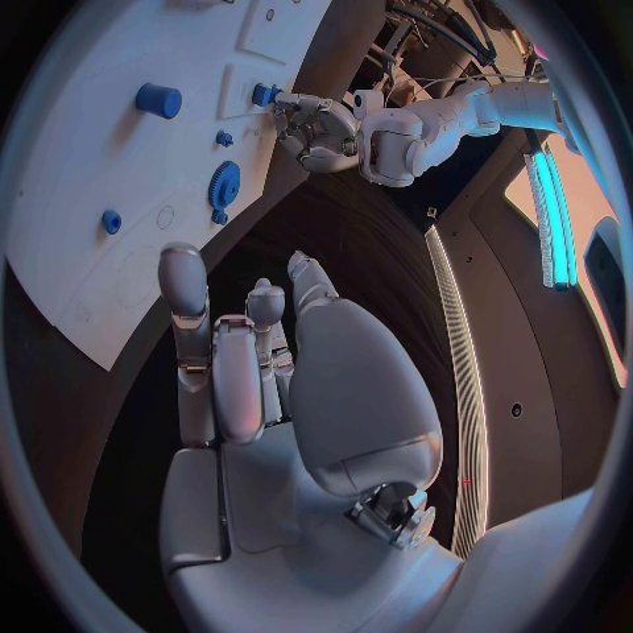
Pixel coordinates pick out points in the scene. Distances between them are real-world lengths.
- need distance point <412, 280> to point <181, 198>
Round it. Tell me briefly.
- It comes to 173 cm.
- quick q: point <181, 198> under 10 cm from the cam?
- Nope
- Guess how far point <447, 189> is from the lens. Round it. Tell me briefly.
- Close to 211 cm.
